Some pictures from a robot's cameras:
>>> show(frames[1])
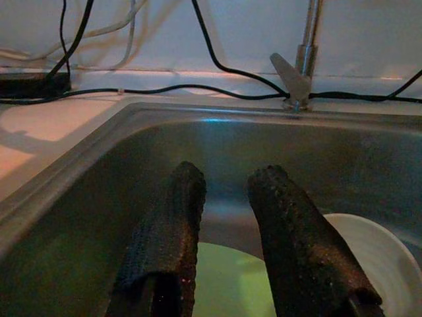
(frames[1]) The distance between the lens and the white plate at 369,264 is 28.8cm.
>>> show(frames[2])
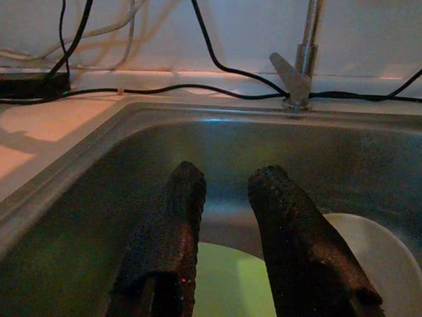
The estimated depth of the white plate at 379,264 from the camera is 27.6cm.
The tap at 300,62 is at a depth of 36.9cm.
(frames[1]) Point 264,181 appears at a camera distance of 8.7cm.
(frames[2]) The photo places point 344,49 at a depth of 39.7cm.
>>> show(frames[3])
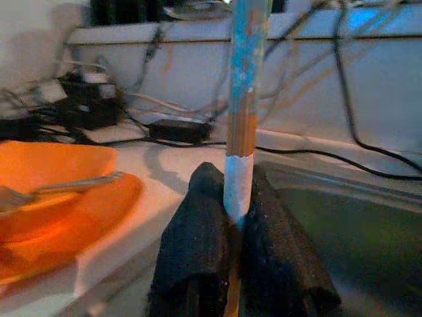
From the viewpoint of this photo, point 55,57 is 73.4cm away.
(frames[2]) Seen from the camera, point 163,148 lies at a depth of 37.2cm.
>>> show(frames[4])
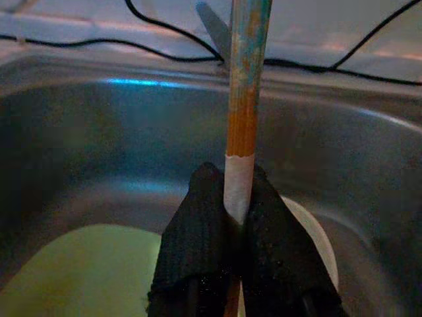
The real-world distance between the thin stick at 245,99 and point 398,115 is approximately 31.0cm.
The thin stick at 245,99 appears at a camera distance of 6.6cm.
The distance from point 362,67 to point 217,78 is 21.5cm.
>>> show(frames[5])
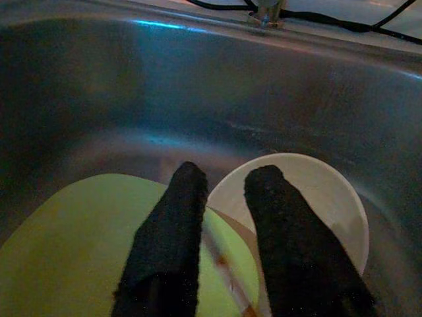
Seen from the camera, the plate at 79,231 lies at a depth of 25.8cm.
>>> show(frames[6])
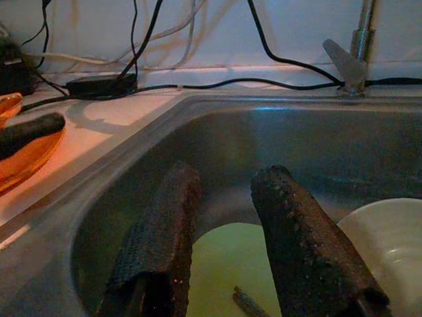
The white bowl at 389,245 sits 30.3cm from the camera.
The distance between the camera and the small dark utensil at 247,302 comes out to 29.0cm.
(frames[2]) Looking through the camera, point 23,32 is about 44.7cm away.
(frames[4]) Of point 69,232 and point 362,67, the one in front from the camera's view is point 69,232.
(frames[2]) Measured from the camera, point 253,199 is 9.5cm away.
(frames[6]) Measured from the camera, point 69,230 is 18.8cm away.
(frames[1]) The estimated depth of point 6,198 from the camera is 22.0cm.
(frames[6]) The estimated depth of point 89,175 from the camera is 25.1cm.
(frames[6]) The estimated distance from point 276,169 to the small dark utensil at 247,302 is 25.2cm.
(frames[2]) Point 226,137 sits 38.6cm from the camera.
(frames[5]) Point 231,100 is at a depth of 33.2cm.
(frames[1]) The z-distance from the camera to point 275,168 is 9.4cm.
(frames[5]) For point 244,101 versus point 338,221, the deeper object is point 244,101.
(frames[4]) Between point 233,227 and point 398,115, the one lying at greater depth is point 398,115.
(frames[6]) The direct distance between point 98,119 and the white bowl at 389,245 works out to 42.7cm.
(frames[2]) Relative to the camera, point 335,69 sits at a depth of 41.6cm.
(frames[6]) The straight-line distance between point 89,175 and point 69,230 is 7.3cm.
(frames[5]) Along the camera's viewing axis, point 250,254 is 25.1cm out.
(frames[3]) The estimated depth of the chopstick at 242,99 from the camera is 7.0cm.
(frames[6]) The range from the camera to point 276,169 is 9.5cm.
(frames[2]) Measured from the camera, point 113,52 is 44.9cm away.
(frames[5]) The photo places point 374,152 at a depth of 32.3cm.
